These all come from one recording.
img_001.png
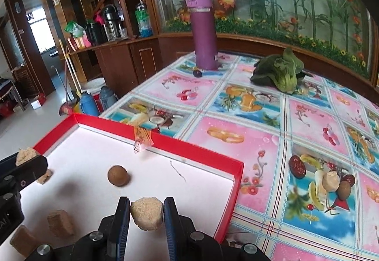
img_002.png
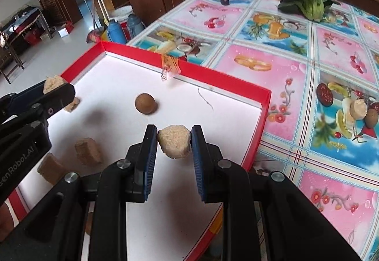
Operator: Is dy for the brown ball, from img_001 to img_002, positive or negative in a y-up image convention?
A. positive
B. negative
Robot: A
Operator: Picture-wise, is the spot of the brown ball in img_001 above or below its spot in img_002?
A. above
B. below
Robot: B
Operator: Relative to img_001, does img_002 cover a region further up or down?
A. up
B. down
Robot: B
